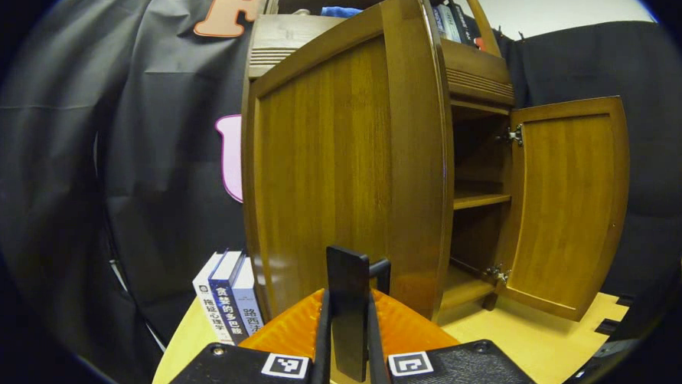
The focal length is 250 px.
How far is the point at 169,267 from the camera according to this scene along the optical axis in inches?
19.87

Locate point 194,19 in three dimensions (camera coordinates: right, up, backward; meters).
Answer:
(-0.440, 0.562, -0.443)

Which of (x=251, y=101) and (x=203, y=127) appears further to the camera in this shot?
(x=203, y=127)

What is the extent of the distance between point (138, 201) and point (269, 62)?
17.75 inches

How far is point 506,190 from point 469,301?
0.988 ft

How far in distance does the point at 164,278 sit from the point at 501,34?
71.35 inches

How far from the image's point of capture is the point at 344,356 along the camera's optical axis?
0.120 m

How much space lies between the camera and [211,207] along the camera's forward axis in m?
0.595

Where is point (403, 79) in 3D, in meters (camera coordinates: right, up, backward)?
(0.035, 0.071, -0.121)

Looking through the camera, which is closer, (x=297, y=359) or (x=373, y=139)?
(x=297, y=359)

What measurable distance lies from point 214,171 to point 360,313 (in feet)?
1.984

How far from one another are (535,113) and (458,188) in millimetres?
303

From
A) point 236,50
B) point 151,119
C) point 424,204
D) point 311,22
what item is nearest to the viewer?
point 424,204

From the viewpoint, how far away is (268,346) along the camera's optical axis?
0.249 ft

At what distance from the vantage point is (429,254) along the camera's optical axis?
122 mm

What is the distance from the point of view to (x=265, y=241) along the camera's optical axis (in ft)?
0.985

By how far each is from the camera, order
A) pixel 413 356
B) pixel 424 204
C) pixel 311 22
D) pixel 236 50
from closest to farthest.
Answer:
pixel 413 356 → pixel 424 204 → pixel 311 22 → pixel 236 50

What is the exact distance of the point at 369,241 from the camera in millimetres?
156

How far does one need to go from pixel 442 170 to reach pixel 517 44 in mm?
1488

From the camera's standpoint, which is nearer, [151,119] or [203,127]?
[151,119]

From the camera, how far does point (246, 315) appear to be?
1.084ft

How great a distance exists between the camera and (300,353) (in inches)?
2.88

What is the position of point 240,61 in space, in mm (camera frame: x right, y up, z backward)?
(-289, 414, -561)
